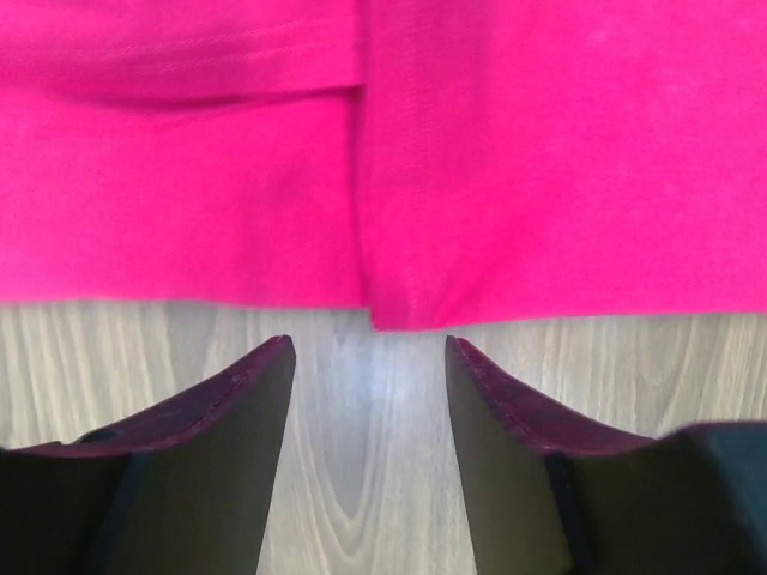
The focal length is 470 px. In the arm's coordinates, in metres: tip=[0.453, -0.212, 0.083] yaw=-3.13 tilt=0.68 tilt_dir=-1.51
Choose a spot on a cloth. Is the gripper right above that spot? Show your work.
Cloth: pixel (427, 162)
Spot straight below the gripper: (377, 307)
Offset right in the picture ≈ 0.021 m
Offset up in the picture ≈ 0.060 m
Picture right, in the arm's axes = (cos(yaw), sin(yaw)) = (cos(-3.13), sin(-3.13)) = (-1.000, -0.012)
Picture up, in the arm's axes = (-sin(yaw), cos(yaw)) = (0.012, -1.000)
Move = offset right × picture right + offset up × picture up = 0.021 × (-1.000, -0.012) + 0.060 × (0.012, -1.000) = (-0.020, -0.060) m
New position = tip + move = (0.453, -0.212) + (-0.020, -0.060) = (0.433, -0.272) m
Length of the move = √((-0.020)² + (-0.060)²) = 0.063 m
Lined up (within 0.02 m)? 0.063 ≥ 0.02, so no
